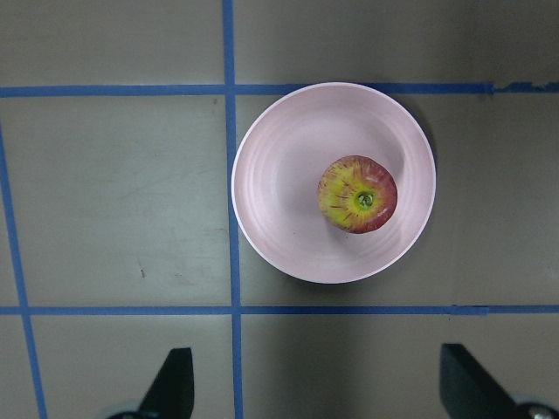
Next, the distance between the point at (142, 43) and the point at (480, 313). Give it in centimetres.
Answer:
about 45.6 cm
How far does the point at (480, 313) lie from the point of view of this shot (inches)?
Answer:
about 17.8 in
